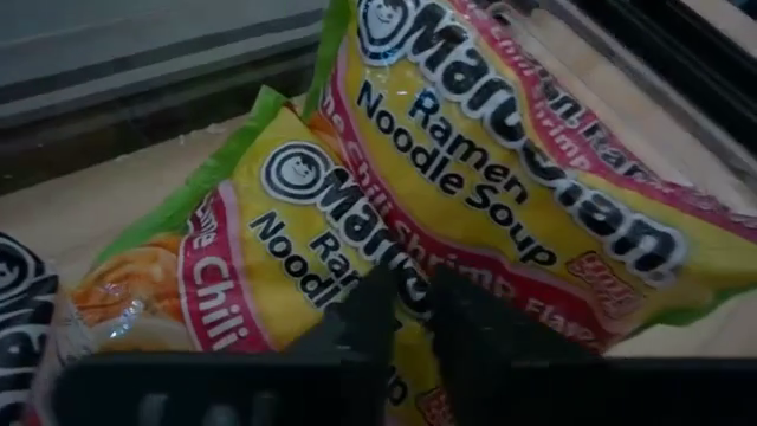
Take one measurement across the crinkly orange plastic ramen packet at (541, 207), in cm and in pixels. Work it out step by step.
Real size ≈ 12.2 cm
Endpoints: (324, 40), (688, 320)
Size in pixels = √((688 - 324)² + (320 - 40)²) = 459 px
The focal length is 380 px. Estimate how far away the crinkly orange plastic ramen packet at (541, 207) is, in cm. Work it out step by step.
Depth = focal length · real size / size in pixels = 380 · 12.2 / 459 = 10.1 cm
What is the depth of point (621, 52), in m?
0.260
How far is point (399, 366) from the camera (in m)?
0.097
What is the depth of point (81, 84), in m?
0.155
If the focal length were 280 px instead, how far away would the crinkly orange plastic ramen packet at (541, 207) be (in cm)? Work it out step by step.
Depth = focal length · real size / size in pixels = 280 · 12.2 / 459 = 7.4 cm
